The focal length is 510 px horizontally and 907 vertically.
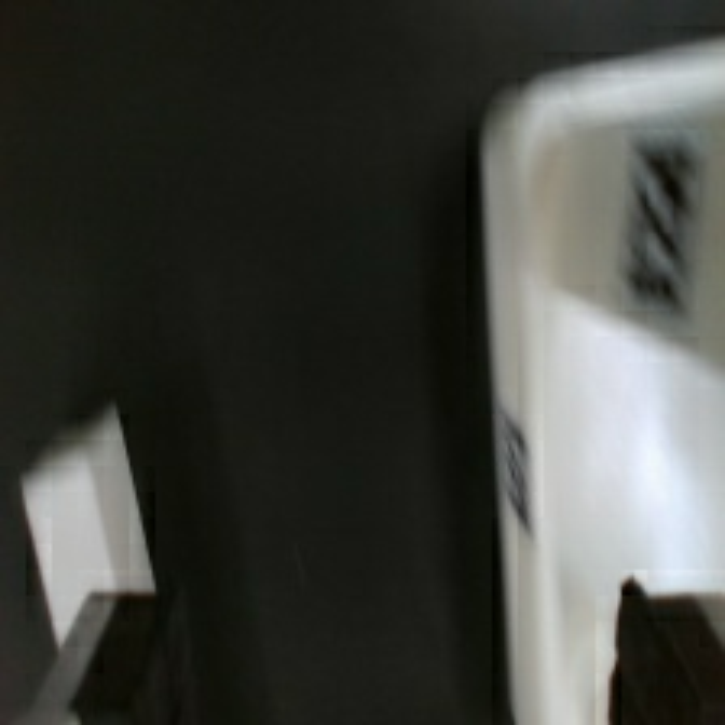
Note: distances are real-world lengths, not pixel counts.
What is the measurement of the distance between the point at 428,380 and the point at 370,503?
3.6 cm

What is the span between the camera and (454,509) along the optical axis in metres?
0.211

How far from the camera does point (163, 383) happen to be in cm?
18.9

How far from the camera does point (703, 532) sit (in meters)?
0.228

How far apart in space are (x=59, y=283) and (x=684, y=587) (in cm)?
26.6

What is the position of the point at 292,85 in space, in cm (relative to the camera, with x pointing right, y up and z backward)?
(-2.7, 5.5, -18.5)

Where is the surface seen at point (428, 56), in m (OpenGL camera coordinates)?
(0.023, 0.063, -0.191)

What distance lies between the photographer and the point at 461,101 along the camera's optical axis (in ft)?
0.638

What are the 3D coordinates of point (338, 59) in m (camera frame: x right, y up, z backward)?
(-0.011, 0.061, -0.186)

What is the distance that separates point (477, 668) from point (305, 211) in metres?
0.130

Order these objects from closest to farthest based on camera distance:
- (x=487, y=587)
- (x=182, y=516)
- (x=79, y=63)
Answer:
(x=79, y=63) < (x=182, y=516) < (x=487, y=587)

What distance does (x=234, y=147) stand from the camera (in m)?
0.184

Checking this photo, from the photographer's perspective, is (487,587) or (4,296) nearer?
(4,296)

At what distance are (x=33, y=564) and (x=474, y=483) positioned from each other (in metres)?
0.169

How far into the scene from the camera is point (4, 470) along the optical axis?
184mm

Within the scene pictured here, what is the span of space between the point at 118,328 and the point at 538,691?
17.7 cm

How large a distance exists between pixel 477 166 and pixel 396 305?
43 millimetres

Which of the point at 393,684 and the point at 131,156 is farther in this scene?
the point at 393,684

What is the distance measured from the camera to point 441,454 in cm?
20.8

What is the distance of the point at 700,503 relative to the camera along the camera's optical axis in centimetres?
22.7

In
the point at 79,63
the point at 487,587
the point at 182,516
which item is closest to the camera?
the point at 79,63

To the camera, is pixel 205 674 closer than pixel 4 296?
No

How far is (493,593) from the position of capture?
217mm
